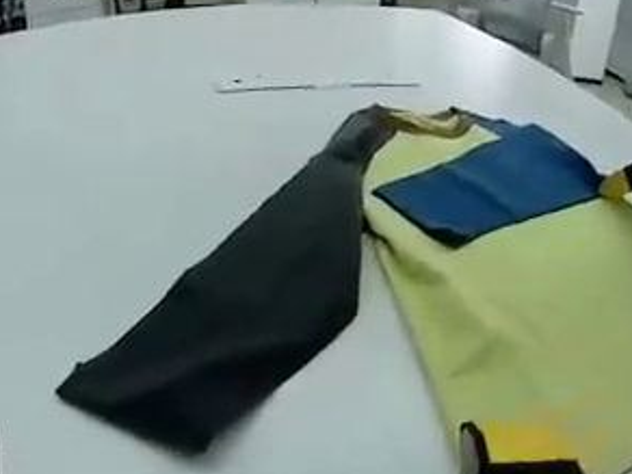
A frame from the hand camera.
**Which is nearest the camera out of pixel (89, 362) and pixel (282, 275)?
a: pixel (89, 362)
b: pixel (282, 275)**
a

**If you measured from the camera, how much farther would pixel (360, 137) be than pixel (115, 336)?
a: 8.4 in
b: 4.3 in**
a

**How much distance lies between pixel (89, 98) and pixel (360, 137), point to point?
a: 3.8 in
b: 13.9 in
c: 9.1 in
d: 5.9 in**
b

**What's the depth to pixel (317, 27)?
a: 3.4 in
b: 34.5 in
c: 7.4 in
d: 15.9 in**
b

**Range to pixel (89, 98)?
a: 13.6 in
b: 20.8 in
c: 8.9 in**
b

